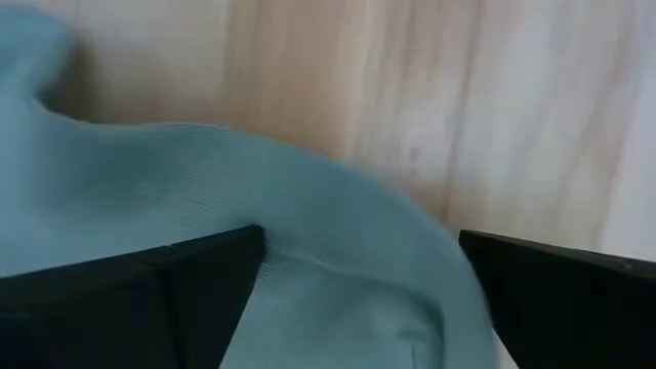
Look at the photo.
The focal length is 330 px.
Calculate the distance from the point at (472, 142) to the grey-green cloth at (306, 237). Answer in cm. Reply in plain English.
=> The real-world distance between the point at (472, 142) and the grey-green cloth at (306, 237) is approximately 5.8 centimetres.
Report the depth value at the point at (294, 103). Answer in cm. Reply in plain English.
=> In camera coordinates, the point at (294, 103) has a depth of 9.9 centimetres.
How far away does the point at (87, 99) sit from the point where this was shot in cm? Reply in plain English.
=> The point at (87, 99) lies at roughly 9.9 centimetres from the camera.
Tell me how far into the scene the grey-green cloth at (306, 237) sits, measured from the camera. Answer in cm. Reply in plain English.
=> The camera is separated from the grey-green cloth at (306, 237) by 10.5 centimetres.
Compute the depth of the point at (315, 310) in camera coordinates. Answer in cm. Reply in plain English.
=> Looking through the camera, the point at (315, 310) is about 10.9 centimetres away.
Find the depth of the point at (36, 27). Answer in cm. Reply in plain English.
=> The depth of the point at (36, 27) is 9.4 centimetres.
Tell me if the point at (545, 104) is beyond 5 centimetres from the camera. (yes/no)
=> yes
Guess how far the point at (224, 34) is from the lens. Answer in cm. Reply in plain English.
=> The photo places the point at (224, 34) at a depth of 9.6 centimetres.
